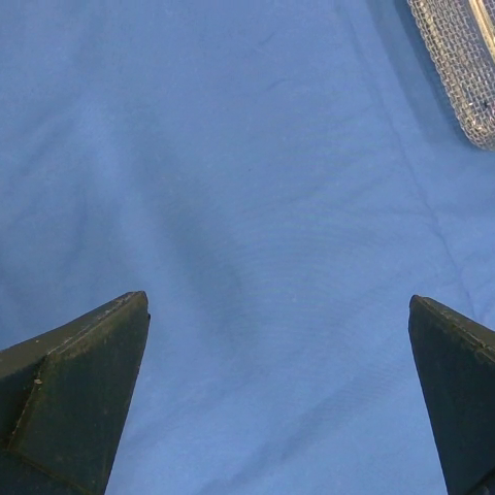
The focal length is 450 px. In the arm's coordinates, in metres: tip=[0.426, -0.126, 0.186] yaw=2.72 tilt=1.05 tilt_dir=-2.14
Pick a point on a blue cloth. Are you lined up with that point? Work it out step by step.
Blue cloth: pixel (203, 154)
Where the gripper would land, going straight down: (221, 312)
Error right in the picture ≈ -0.015 m
Error up in the picture ≈ 0.109 m
Picture right, in the arm's axes = (cos(yaw), sin(yaw)) = (cos(2.72), sin(2.72)) = (-0.912, 0.409)
Picture up, in the arm's axes = (-sin(yaw), cos(yaw)) = (-0.409, -0.912)
Move = error right × picture right + error up × picture up = -0.015 × (-0.912, 0.409) + 0.109 × (-0.409, -0.912) = (-0.031, -0.106) m
New position = tip + move = (0.426, -0.126) + (-0.031, -0.106) = (0.395, -0.232) m
Length of the move = √((-0.031)² + (-0.106)²) = 0.110 m
Lined up (within 0.02 m)? 0.110 ≥ 0.02, so no
